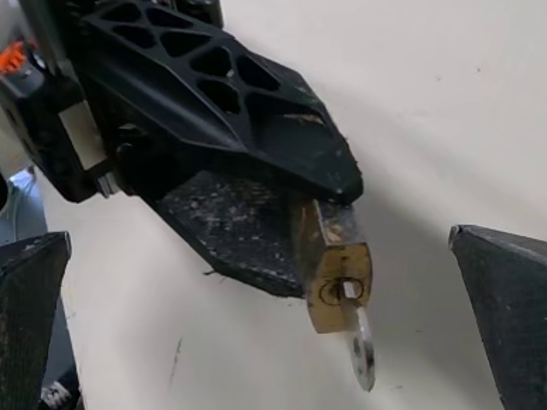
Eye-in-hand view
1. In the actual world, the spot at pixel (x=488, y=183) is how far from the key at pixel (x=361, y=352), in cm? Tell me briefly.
Going straight from the spot at pixel (x=488, y=183) to the key at pixel (x=361, y=352) covers 10.8 centimetres.
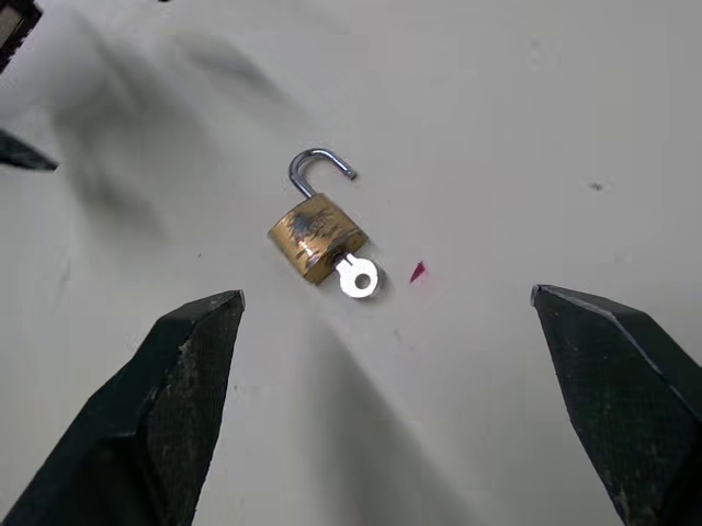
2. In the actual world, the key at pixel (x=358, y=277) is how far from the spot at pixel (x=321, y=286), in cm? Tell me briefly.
Going straight from the key at pixel (x=358, y=277) to the spot at pixel (x=321, y=286) covers 1.3 centimetres.
